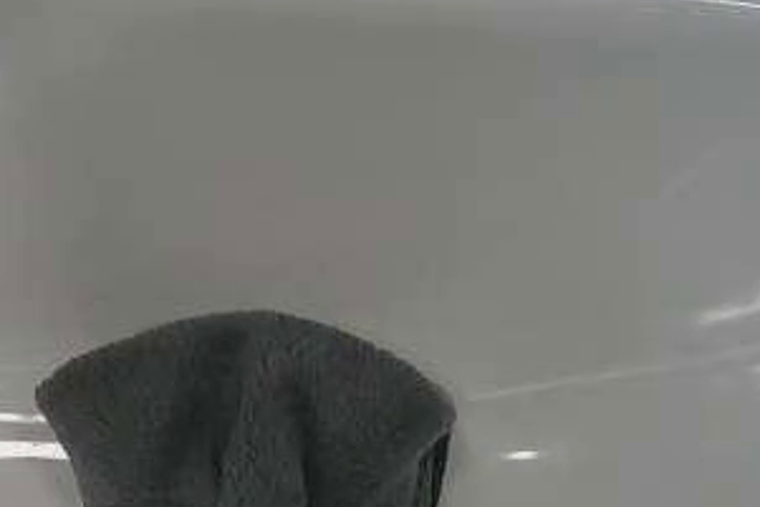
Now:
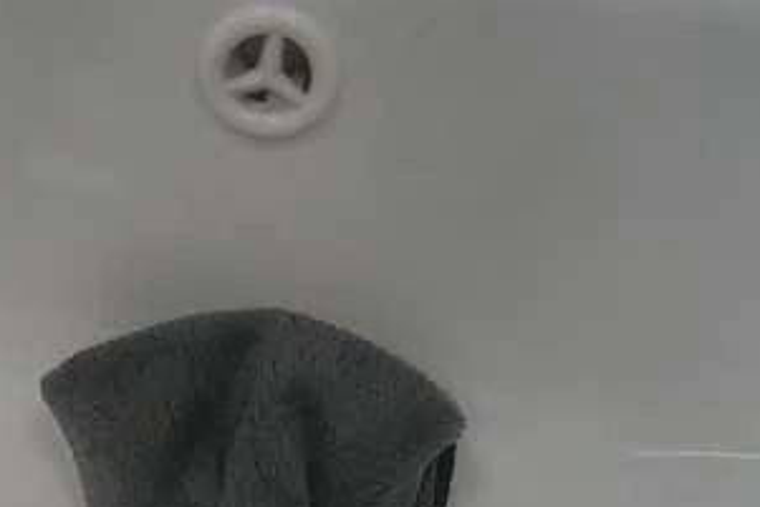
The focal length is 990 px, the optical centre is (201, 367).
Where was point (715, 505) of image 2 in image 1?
hidden
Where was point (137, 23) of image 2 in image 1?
out of view
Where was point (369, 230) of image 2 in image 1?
out of view
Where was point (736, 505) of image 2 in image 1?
hidden
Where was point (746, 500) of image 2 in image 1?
hidden
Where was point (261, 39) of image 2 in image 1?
out of view
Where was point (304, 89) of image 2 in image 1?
out of view
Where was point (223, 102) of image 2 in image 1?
out of view
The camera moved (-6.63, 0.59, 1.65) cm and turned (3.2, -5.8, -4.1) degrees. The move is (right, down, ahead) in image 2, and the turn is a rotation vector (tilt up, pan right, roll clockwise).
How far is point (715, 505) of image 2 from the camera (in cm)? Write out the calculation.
In image 1: hidden, so can't triangulate
Estimated depth ≈ 22.6 cm
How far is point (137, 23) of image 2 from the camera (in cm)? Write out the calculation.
In image 1: out of view, so can't triangulate
Estimated depth ≈ 20.2 cm
